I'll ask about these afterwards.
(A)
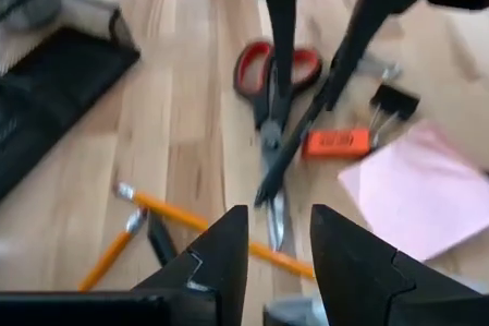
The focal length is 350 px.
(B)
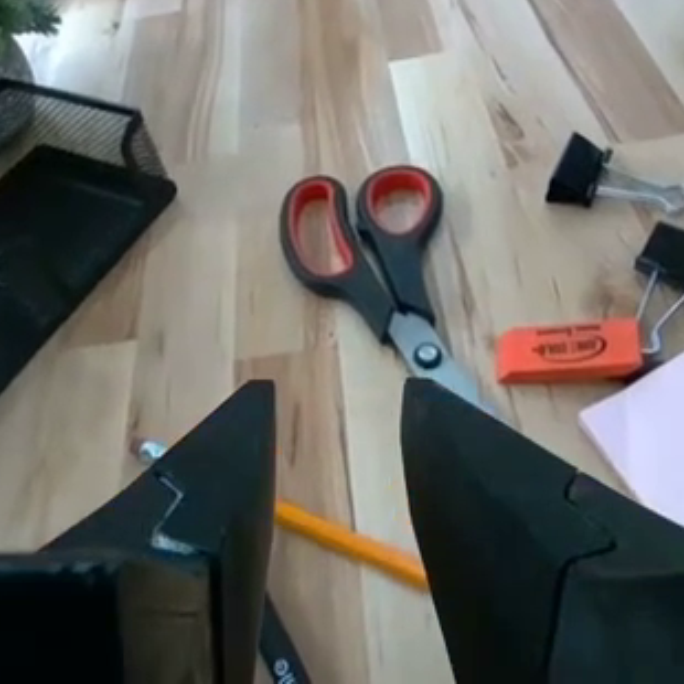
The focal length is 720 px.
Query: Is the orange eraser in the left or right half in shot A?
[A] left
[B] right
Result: [B]
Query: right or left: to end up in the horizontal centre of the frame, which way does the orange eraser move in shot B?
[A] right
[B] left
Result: [B]
